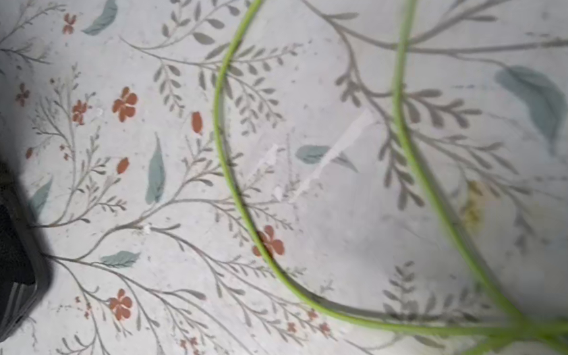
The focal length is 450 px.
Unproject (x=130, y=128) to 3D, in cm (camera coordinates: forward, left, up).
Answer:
(22.4, 7.9, 2.3)

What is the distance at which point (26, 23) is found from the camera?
0.27m

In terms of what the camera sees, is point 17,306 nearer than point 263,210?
No

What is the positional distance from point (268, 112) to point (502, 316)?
0.11m

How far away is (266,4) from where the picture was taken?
0.20 meters

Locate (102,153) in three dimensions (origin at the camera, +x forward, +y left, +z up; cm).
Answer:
(23.1, 9.7, 1.2)

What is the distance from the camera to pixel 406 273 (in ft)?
0.53

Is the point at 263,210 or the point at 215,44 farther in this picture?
the point at 215,44

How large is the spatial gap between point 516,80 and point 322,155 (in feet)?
0.20

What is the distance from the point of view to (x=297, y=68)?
187mm

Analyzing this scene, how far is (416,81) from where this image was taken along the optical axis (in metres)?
0.17

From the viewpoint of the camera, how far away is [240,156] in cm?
19.4

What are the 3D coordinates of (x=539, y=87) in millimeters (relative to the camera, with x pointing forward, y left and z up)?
(153, -72, 23)

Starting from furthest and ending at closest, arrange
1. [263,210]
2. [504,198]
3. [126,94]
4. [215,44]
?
[126,94], [215,44], [263,210], [504,198]

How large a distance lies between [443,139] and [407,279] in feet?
0.14

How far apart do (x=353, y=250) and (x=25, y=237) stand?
7.57 inches

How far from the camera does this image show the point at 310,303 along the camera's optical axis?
171mm

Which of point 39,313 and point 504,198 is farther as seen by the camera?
point 39,313

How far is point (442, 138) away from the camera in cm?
16.1

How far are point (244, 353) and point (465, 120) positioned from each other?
11.3 cm

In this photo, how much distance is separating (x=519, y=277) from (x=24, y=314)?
25.2 cm

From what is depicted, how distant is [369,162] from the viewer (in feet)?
0.56

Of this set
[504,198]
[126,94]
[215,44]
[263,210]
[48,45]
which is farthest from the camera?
[48,45]
